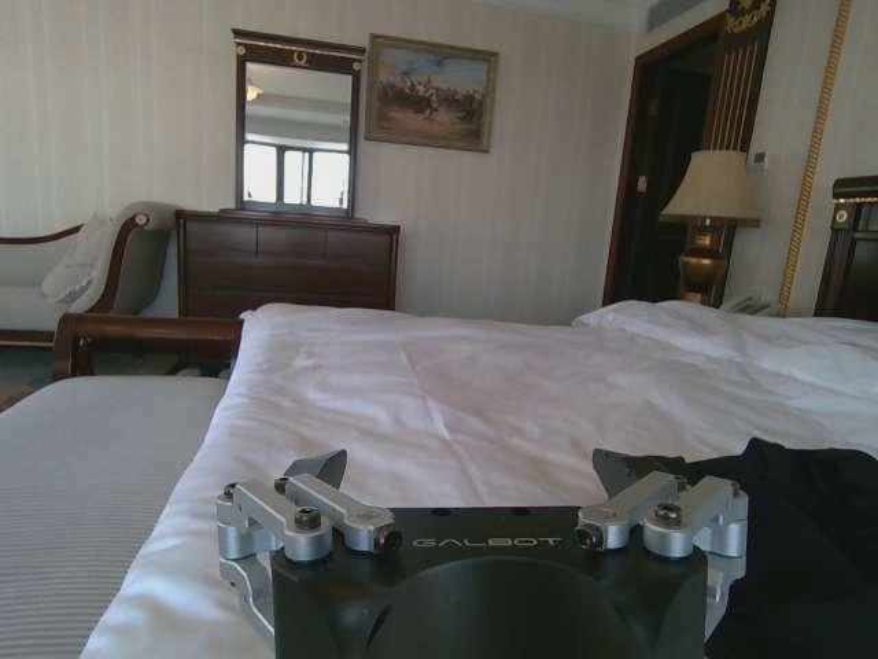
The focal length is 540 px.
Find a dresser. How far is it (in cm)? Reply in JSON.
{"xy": [242, 260], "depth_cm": 279.6}
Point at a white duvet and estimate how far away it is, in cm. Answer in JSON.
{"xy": [453, 412], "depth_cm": 74.9}
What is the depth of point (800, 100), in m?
2.268
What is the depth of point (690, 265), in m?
2.478
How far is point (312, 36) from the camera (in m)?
3.083
